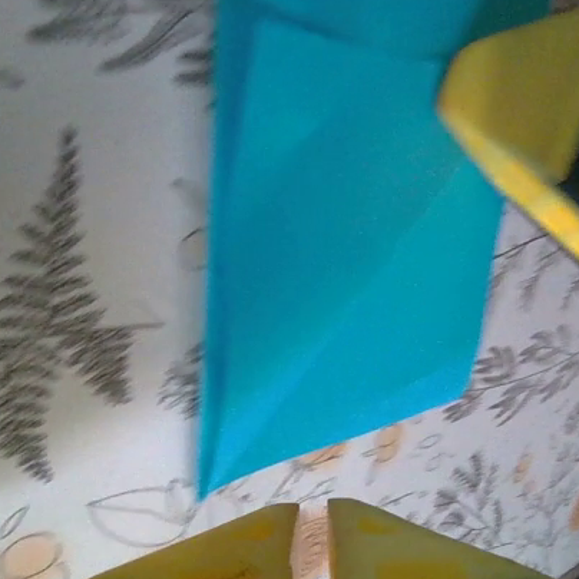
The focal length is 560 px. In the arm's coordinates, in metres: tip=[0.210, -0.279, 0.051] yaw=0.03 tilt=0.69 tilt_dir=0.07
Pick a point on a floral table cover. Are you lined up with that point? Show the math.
Floral table cover: at (27, 118)
Going straight down, the gripper lands at: (206, 431)
Error right in the picture ≈ -0.022 m
Error up in the picture ≈ 0.065 m
Picture right, in the arm's axes = (cos(yaw), sin(yaw)) = (cos(0.03), sin(0.03)) = (1.000, 0.030)
Picture up, in the arm's axes = (-sin(yaw), cos(yaw)) = (-0.030, 1.000)
Move = error right × picture right + error up × picture up = -0.022 × (1.000, 0.030) + 0.065 × (-0.030, 1.000) = (-0.024, 0.064) m
Target = tip + move = (0.210, -0.279) + (-0.024, 0.064) = (0.186, -0.215) m
Length of the move = √((-0.024)² + 0.064²) = 0.068 m
Lined up (within 0.02 m)? 0.068 ≥ 0.02, so no
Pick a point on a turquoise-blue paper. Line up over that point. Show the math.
Turquoise-blue paper: at (354, 218)
Going straight down, the gripper lands at: (206, 431)
Error right in the picture ≈ 0.041 m
Error up in the picture ≈ 0.040 m
Picture right, in the arm's axes = (cos(yaw), sin(yaw)) = (cos(0.03), sin(0.03)) = (1.000, 0.030)
Picture up, in the arm's axes = (-sin(yaw), cos(yaw)) = (-0.030, 1.000)
Move = error right × picture right + error up × picture up = 0.041 × (1.000, 0.030) + 0.040 × (-0.030, 1.000) = (0.040, 0.041) m
Target = tip + move = (0.210, -0.279) + (0.040, 0.041) = (0.250, -0.238) m
Length of the move = √(0.040² + 0.041²) = 0.057 m
Lined up before moving (within 0.02 m)? 0.057 ≥ 0.02, so no
